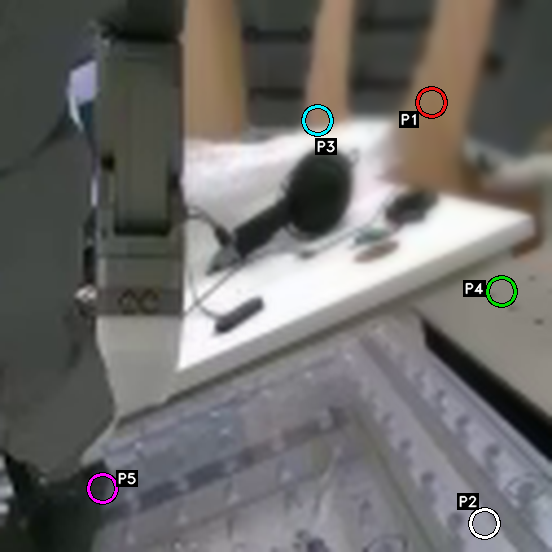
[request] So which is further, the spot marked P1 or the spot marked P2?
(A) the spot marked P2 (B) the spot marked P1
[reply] (B)
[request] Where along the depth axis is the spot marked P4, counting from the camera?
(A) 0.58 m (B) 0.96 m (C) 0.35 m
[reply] (C)
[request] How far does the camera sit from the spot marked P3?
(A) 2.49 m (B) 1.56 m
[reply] (A)
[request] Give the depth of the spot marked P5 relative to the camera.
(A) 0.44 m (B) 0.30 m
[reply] (B)
